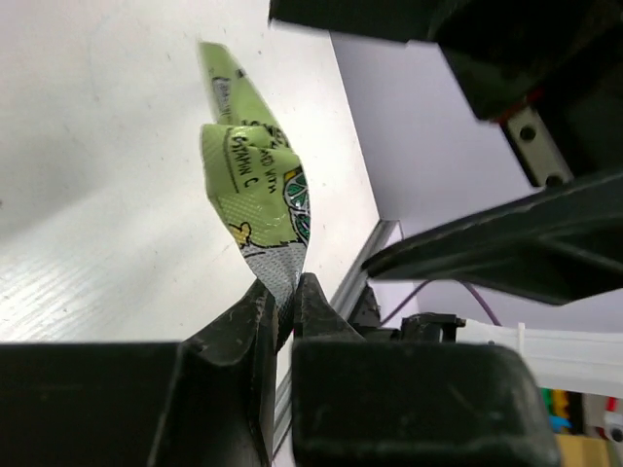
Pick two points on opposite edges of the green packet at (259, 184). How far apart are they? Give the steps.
Real size ≈ 3.0 cm
Edges: (215, 206), (301, 165)
Apparent size = √((301 - 215)² + (206 - 165)²) = 95 px
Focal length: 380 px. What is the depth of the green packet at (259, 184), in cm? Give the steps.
Distance = focal length · real size / apparent size = 380 · 3.0 / 95 = 12.0 cm
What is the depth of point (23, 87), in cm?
20.7
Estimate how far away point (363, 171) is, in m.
0.614
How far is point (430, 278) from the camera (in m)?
0.098
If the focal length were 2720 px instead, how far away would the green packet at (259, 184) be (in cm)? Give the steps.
Distance = focal length · real size / apparent size = 2720 · 3.0 / 95 = 85.9 cm
